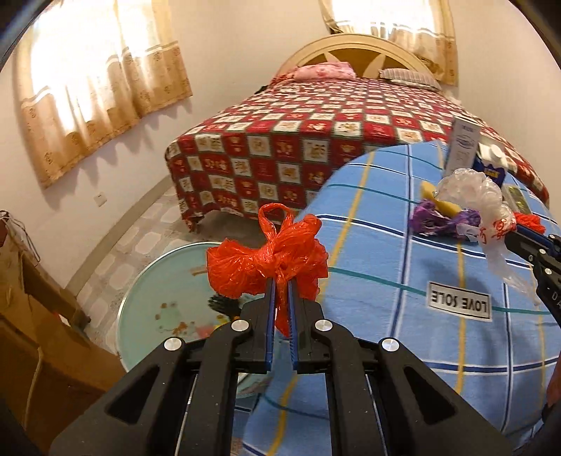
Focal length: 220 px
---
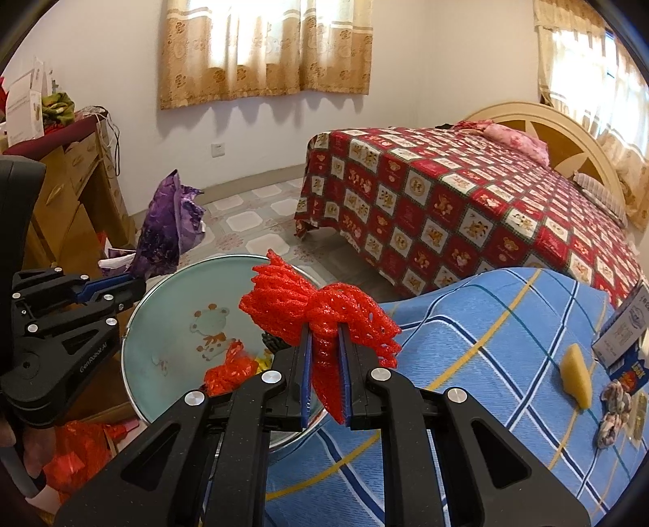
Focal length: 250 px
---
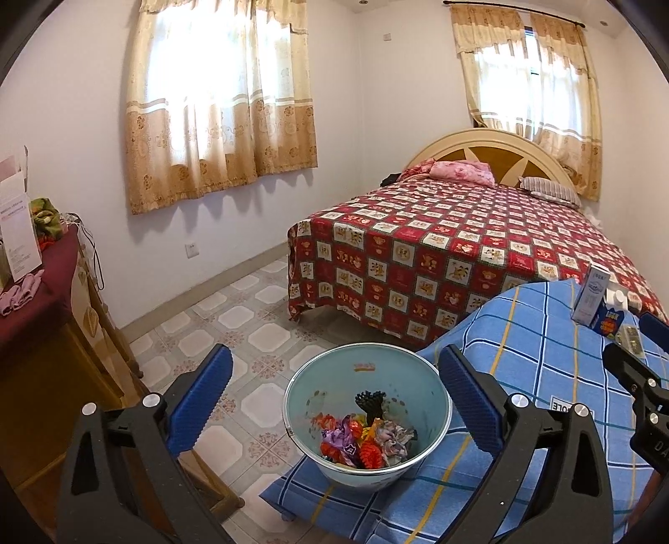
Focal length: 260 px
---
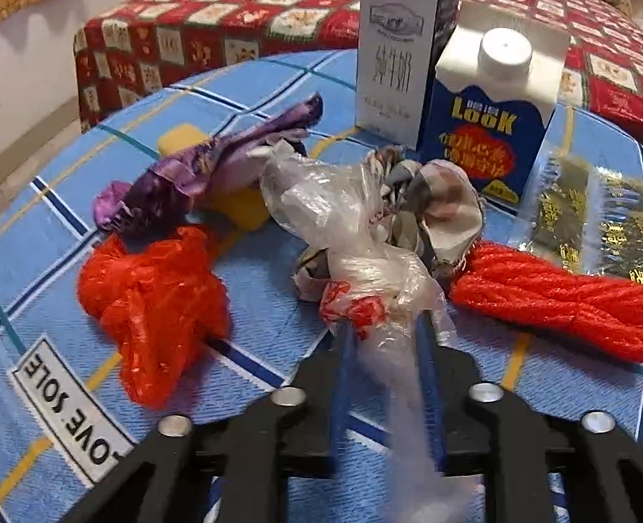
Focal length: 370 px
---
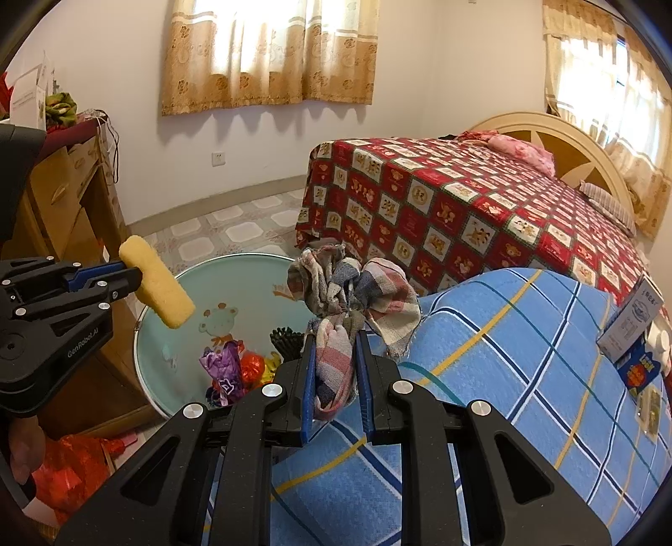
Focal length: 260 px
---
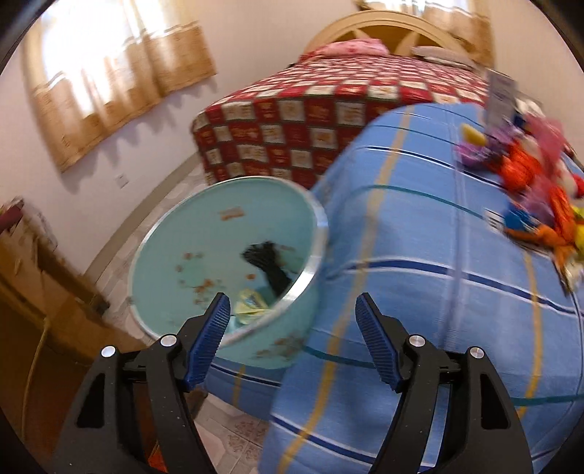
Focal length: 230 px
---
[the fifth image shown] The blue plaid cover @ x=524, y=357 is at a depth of 20 cm.
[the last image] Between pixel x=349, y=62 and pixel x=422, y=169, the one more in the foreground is pixel x=422, y=169.
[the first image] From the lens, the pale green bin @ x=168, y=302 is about 31 cm away.
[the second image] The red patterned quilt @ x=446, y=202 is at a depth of 57 cm.
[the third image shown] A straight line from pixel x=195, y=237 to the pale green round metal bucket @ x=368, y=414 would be 149 cm long.
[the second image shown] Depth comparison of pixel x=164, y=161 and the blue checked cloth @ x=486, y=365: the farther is pixel x=164, y=161.
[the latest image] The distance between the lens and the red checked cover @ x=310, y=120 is 65 cm.
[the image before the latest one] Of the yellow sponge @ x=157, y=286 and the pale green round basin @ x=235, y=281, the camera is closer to the yellow sponge.
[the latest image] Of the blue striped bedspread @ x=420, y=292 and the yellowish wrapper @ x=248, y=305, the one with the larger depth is the yellowish wrapper.
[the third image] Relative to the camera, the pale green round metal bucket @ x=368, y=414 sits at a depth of 42 cm.
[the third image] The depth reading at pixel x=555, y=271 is 56 cm.
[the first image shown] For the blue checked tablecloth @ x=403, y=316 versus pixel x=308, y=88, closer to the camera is the blue checked tablecloth @ x=403, y=316.
